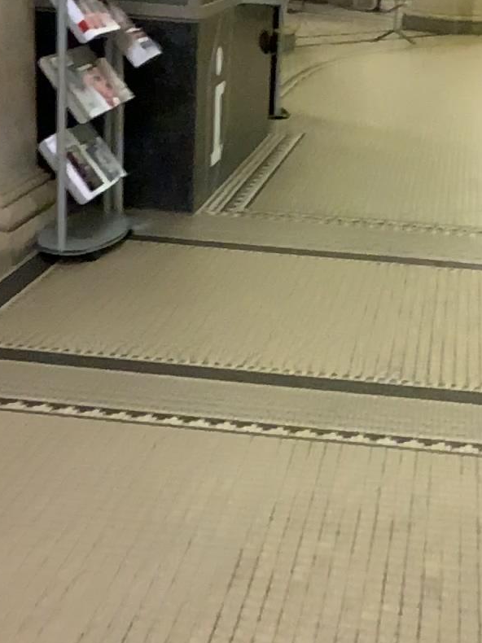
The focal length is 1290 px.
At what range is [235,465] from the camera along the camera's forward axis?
140 inches

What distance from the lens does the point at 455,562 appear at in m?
3.07

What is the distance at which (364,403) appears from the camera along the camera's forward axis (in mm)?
3985

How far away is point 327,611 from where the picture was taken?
2.84 metres

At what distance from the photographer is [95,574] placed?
2956 millimetres

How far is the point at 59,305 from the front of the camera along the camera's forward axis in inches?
190

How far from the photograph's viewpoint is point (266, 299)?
495 cm
